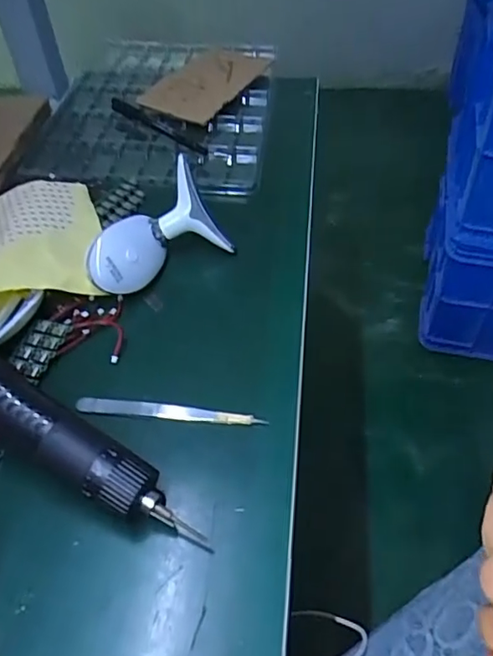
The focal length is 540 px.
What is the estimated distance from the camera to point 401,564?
3.665 feet

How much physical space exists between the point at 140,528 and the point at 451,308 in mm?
1020

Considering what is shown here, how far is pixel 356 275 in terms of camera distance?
1.455 m

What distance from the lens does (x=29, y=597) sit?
28.5 centimetres

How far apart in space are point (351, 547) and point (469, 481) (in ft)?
0.921

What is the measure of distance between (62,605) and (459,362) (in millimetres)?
1151

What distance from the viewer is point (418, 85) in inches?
88.10

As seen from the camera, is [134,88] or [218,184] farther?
[134,88]

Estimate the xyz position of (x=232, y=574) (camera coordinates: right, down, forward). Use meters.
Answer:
(-0.008, 0.135, 0.297)

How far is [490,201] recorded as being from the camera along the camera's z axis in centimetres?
98.3

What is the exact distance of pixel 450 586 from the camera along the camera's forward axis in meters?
0.418

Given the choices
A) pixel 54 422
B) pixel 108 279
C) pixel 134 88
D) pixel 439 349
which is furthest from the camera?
pixel 439 349

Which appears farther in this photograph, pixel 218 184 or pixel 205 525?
pixel 218 184

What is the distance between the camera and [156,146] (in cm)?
55.2

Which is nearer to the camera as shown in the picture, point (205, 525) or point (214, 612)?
point (214, 612)

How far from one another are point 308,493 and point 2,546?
92.1 centimetres

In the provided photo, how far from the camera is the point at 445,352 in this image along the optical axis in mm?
1273

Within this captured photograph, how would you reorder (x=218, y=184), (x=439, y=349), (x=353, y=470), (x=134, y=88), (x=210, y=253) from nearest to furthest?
(x=210, y=253) < (x=218, y=184) < (x=134, y=88) < (x=353, y=470) < (x=439, y=349)

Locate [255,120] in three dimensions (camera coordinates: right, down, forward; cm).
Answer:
(1.0, -22.8, 59.4)

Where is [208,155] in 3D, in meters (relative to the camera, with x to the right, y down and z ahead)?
(-0.039, -0.178, 0.553)

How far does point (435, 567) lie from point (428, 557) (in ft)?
0.074

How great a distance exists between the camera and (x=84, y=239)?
43.7 centimetres

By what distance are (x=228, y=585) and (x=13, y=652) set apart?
0.110 metres
